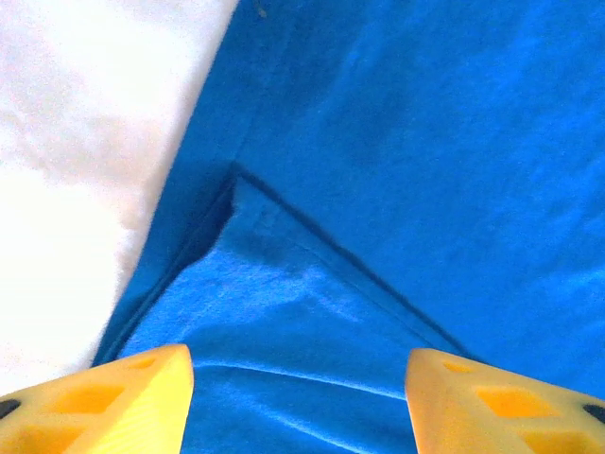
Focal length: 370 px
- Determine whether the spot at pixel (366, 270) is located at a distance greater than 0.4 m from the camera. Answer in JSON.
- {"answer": false}
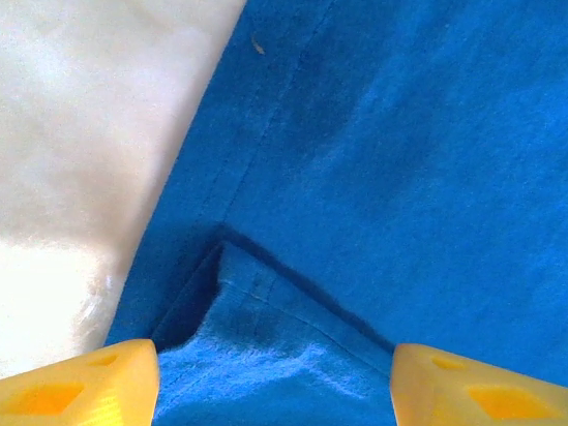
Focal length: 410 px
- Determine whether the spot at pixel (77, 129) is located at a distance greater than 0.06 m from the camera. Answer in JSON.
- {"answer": true}
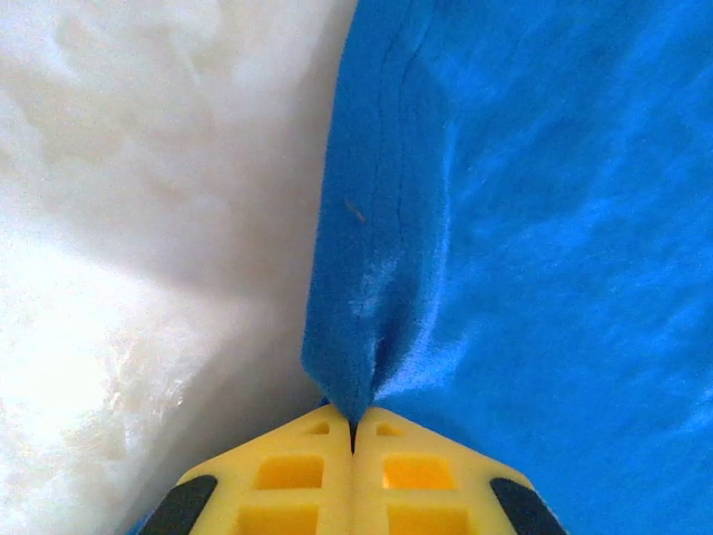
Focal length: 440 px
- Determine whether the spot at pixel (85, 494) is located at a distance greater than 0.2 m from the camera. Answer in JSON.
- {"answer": false}
